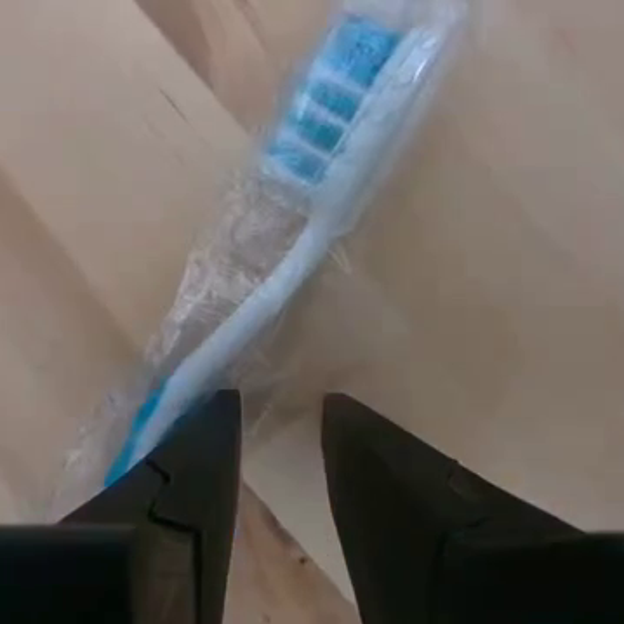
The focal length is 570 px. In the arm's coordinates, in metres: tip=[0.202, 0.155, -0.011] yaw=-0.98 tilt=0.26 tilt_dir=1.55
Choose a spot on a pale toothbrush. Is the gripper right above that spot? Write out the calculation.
Pale toothbrush: at (261, 298)
Where the gripper would land: (297, 409)
Error right in the picture ≈ -0.006 m
Error up in the picture ≈ 0.023 m
Picture right, in the arm's axes = (cos(yaw), sin(yaw)) = (cos(-0.98), sin(-0.98)) = (0.557, -0.830)
Picture up, in the arm's axes = (-sin(yaw), cos(yaw)) = (0.830, 0.557)
Move = error right × picture right + error up × picture up = -0.006 × (0.557, -0.830) + 0.023 × (0.830, 0.557) = (0.016, 0.018) m
Target = tip + move = (0.202, 0.155) + (0.016, 0.018) = (0.218, 0.173) m
Distance to move = √(0.016² + 0.018²) = 0.024 m
Lined up (within 0.02 m)? 0.024 ≥ 0.02, so no
